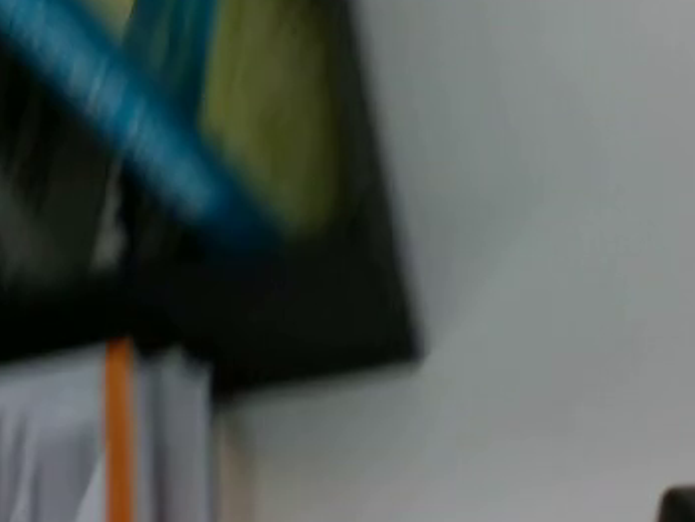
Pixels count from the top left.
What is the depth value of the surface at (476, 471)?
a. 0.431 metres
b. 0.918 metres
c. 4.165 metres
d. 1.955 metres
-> a.
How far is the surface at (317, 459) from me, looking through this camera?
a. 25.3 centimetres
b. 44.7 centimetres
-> b.
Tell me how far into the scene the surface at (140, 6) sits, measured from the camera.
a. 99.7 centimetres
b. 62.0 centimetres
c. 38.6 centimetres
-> c.
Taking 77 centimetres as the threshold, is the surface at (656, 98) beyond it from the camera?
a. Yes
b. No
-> b.
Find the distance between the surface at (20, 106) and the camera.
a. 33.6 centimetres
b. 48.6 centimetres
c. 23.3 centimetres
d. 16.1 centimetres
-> b.
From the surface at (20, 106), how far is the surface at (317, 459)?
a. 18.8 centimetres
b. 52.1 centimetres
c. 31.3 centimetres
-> a.
